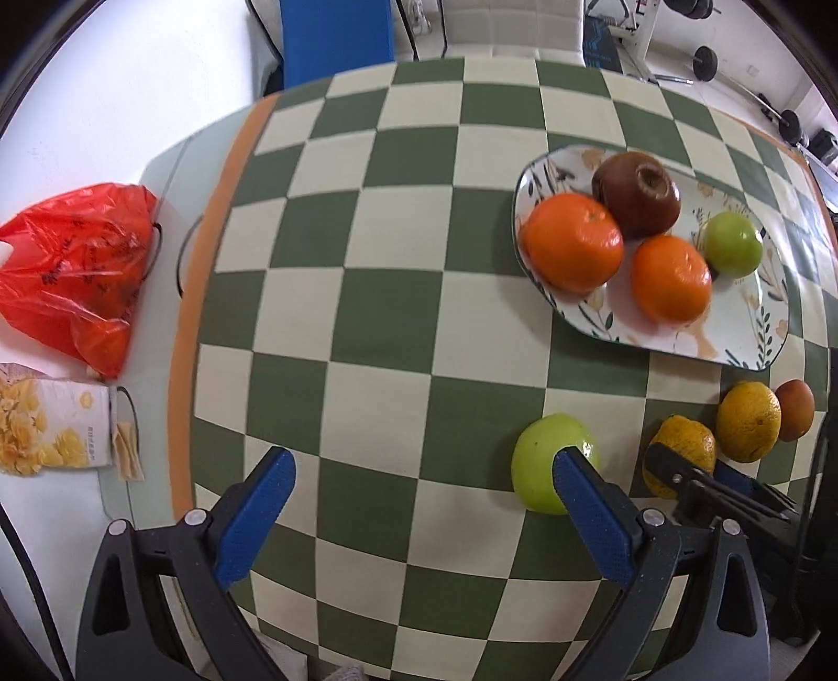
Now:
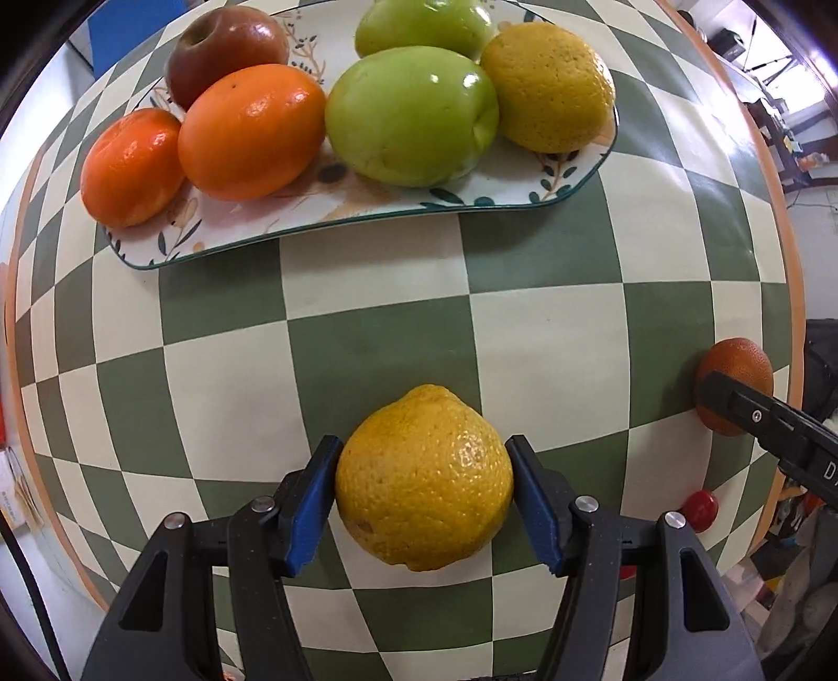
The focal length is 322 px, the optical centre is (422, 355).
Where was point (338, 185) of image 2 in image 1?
[689, 328]
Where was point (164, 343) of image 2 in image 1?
[547, 386]
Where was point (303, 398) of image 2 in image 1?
[642, 445]
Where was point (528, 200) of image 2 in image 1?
[756, 367]
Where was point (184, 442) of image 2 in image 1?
hidden
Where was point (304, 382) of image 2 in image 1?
[645, 435]
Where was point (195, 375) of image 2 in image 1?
[573, 417]
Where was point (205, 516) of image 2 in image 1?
[519, 525]
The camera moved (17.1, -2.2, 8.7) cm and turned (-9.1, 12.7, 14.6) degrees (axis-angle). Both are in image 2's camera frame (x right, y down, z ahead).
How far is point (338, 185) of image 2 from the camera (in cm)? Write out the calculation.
Match in image 1: (689, 328)
Lens distortion: too large to triangulate
Depth by eye ≈ 11.3 cm
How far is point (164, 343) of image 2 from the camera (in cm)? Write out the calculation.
Match in image 1: (547, 386)
Lens distortion: too large to triangulate
Depth by eye ≈ 12.8 cm
